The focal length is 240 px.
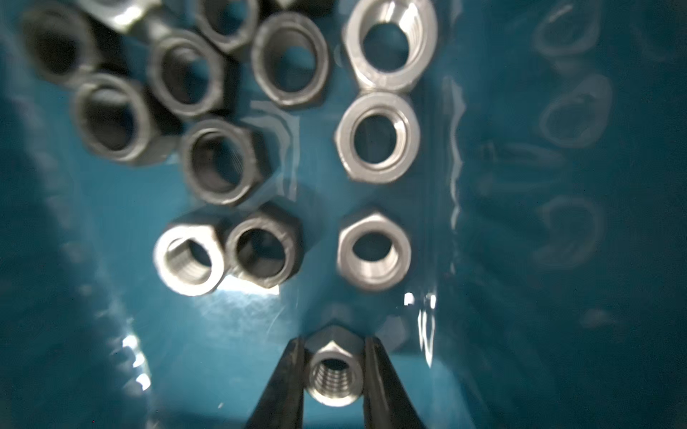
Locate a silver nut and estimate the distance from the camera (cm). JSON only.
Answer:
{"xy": [334, 375], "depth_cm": 9.2}

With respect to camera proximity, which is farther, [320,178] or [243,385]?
[243,385]

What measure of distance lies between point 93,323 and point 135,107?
0.084 metres

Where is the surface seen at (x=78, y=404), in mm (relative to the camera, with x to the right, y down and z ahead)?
(-97, 66, 89)

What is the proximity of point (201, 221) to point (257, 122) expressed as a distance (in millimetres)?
36

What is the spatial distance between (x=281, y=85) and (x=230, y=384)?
0.116m

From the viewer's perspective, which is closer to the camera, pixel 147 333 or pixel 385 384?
pixel 385 384

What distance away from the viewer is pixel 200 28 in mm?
65

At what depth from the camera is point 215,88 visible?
0.068 metres

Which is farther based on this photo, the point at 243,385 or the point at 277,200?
the point at 243,385

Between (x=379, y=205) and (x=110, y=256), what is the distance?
0.339 feet

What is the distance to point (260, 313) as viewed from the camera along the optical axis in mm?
97

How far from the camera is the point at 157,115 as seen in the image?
2.90 inches

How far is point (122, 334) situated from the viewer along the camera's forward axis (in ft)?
0.331

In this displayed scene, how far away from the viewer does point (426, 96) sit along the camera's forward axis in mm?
76

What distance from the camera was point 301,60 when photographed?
0.074 m

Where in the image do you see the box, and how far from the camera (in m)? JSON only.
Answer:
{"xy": [222, 333], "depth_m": 0.100}

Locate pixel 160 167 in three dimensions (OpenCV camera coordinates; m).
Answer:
(-0.061, -0.015, 0.083)

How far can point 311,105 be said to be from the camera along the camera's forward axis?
0.074 meters
